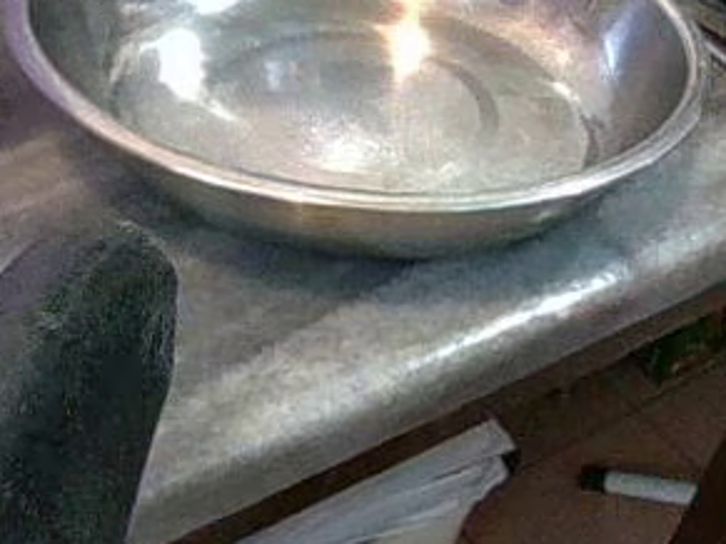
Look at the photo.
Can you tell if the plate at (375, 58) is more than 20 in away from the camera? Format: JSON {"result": false}
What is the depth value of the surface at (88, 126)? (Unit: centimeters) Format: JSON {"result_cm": 19.3}
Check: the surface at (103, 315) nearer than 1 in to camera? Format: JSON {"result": false}
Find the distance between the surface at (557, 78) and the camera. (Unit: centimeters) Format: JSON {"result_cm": 26.7}
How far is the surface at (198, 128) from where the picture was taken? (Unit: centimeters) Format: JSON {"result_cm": 24.1}
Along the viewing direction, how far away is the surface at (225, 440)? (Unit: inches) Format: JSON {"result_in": 6.9}
